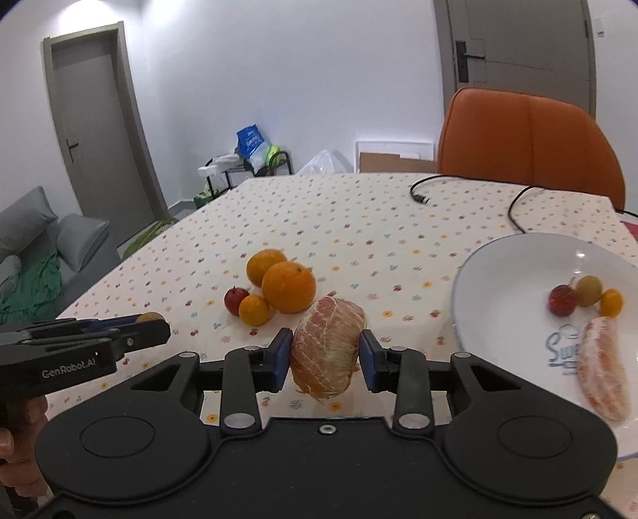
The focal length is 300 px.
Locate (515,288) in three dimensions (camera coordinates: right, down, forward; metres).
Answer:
(0.152, 0.020, 0.207)

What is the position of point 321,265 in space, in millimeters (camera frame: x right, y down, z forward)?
(-7, 2, 296)

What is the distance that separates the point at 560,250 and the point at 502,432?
0.785 feet

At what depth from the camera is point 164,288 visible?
0.30 metres

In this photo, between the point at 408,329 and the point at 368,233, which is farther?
the point at 368,233

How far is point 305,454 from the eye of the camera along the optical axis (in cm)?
4.7

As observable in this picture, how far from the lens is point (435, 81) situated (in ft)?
4.26

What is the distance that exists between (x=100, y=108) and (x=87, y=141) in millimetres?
337

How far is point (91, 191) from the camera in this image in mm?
1898

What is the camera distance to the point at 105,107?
71.65 inches

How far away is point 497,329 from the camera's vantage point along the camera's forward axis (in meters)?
0.18

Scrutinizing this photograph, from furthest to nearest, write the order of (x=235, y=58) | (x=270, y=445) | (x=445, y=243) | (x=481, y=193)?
(x=235, y=58), (x=481, y=193), (x=445, y=243), (x=270, y=445)

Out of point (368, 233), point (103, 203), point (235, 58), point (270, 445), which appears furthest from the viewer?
point (103, 203)

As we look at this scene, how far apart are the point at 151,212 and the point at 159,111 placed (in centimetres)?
99.0

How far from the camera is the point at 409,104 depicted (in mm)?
1434

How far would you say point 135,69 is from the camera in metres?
1.84

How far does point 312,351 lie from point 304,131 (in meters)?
1.89

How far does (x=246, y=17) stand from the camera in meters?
1.42

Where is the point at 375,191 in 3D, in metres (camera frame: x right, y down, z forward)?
(0.071, -0.110, 0.438)

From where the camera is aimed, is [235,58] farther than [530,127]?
Yes

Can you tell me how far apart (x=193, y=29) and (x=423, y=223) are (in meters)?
2.44

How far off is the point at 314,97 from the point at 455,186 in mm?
1531

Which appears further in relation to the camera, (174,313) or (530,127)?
(530,127)
